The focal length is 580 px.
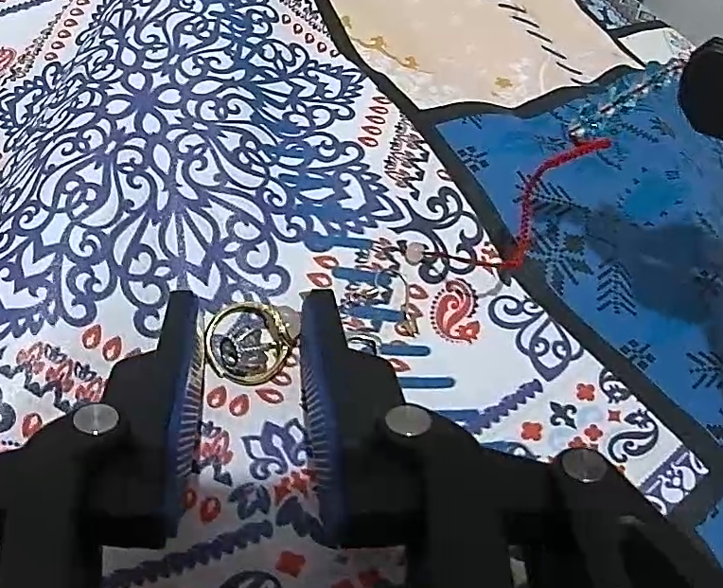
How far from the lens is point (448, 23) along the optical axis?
228 millimetres

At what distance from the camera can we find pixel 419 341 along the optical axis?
13.8 centimetres

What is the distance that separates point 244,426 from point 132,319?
1.34 inches

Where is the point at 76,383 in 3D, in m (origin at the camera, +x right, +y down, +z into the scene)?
(-0.059, 0.021, 0.113)

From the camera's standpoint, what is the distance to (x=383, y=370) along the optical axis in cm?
10.1

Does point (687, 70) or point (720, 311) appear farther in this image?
point (720, 311)

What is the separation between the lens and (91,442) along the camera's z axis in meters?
0.073

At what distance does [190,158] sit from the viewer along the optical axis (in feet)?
0.453

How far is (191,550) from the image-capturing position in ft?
0.339

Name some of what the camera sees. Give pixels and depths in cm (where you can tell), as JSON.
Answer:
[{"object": "patchwork bedspread", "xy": [159, 139], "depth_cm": 13.7}, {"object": "gold ring", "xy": [242, 344]}]

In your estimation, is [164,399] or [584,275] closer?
[164,399]

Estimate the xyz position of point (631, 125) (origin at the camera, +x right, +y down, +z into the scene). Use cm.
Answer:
(11.1, -6.0, 20.9)

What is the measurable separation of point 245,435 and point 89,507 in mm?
52

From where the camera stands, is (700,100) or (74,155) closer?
(700,100)

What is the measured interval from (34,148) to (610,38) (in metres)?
0.276

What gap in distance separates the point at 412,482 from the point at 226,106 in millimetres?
111

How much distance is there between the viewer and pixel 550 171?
176 millimetres

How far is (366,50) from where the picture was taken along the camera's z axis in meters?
0.190
